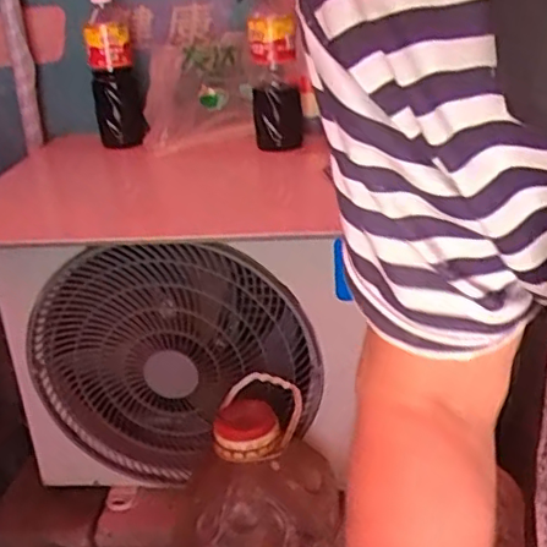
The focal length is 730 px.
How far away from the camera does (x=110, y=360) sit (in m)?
1.08

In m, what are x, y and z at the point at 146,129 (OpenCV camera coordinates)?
(-0.198, -0.224, 1.136)

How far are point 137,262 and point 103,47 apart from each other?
0.33m

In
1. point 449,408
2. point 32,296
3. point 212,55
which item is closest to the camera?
point 449,408

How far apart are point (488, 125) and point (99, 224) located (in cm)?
96.3

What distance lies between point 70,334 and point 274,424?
1.128 feet

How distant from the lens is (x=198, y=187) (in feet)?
3.78

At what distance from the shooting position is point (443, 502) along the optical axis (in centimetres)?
36.1

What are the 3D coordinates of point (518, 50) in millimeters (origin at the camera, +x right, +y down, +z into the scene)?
(71, -65, 211)

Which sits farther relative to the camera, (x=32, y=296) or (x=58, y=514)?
(x=58, y=514)

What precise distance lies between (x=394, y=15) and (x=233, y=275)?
0.80 metres

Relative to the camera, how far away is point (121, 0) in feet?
3.60

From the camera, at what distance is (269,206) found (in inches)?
45.31

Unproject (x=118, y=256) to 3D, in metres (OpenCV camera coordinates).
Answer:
(-0.214, -0.024, 1.007)

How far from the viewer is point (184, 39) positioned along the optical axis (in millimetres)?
1160

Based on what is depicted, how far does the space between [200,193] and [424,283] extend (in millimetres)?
882

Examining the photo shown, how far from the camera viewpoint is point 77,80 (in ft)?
3.70

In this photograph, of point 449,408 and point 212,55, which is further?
point 212,55

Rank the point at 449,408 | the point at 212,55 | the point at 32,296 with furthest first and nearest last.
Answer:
the point at 212,55 → the point at 32,296 → the point at 449,408

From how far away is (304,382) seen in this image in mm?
1093

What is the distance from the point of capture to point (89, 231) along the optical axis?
114.0 cm

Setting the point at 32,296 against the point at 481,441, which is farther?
the point at 32,296

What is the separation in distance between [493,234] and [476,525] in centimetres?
17.3
